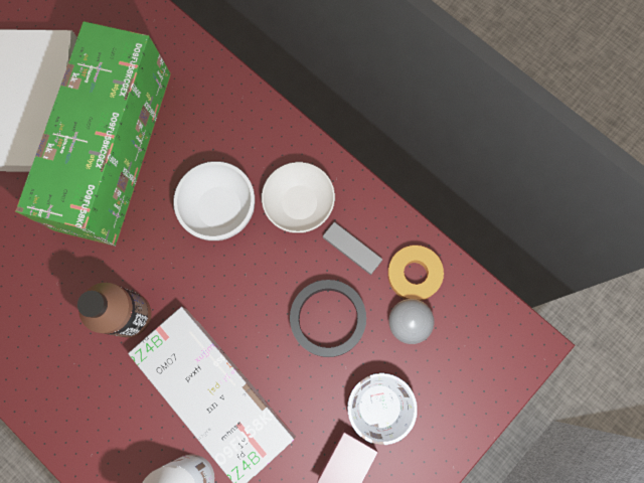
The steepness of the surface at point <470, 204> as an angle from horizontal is 90°.
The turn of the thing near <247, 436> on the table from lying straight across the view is 48°.
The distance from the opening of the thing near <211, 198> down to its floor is 1.4 inches.
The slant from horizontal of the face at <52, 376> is 0°.
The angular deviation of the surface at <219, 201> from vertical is 90°.
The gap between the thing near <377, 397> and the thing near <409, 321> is 1.9 inches.
